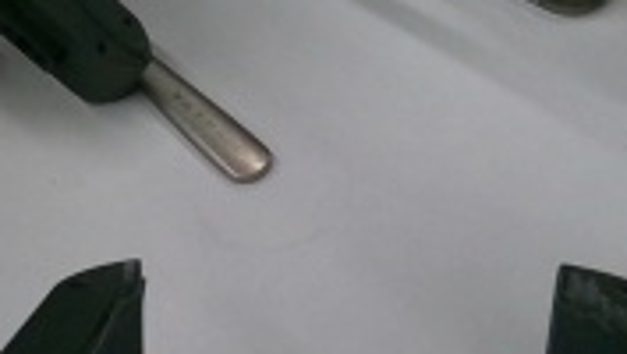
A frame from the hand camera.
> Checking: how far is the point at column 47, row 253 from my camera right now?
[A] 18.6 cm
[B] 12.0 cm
[A]
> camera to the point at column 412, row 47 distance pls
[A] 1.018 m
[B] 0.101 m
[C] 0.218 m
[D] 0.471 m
[C]
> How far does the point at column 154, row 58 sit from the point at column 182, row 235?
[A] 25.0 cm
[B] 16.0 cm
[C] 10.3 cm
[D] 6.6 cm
[D]
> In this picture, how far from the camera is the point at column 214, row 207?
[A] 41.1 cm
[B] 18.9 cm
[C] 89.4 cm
[B]
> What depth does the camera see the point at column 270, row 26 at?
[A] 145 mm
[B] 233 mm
[B]
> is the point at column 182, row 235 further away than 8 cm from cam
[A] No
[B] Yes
[B]
